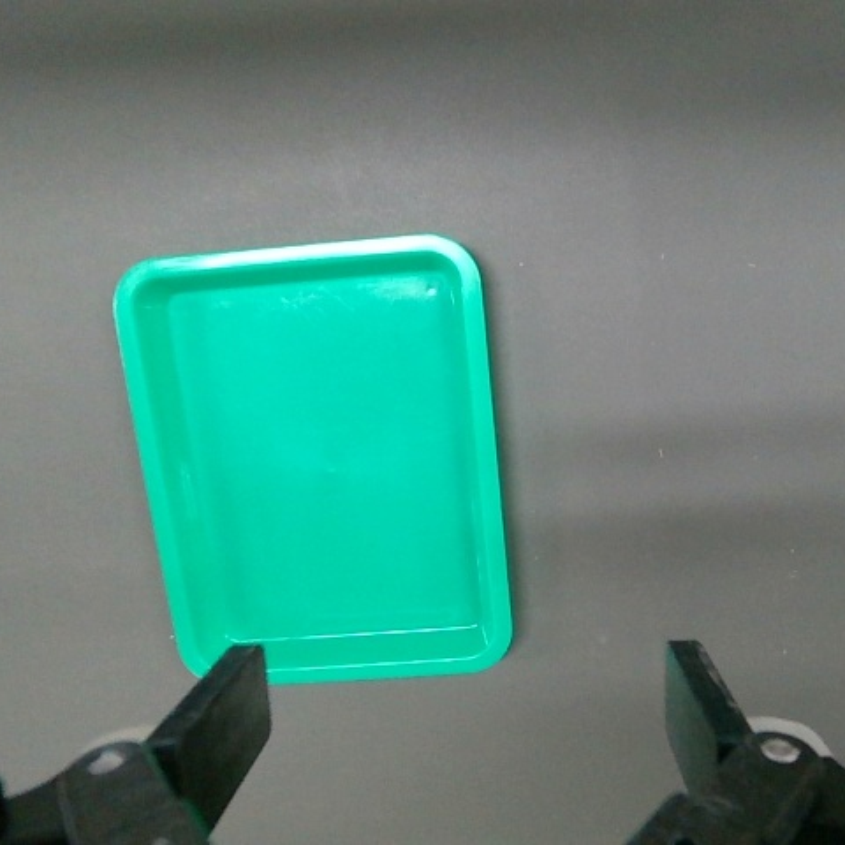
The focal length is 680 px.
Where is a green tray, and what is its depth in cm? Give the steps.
Location: (308, 382)
Edge pixels: (293, 246), (332, 680)
Span in pixels = √((332 − 293)² + (680 − 246)²) = 436 px
True span ≈ 33.1 cm
Depth = focal length × true span / span in pixels = 680 × 33.1 / 436 = 51.6 cm
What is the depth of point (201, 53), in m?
0.477
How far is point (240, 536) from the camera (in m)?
0.545
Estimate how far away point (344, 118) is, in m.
0.483
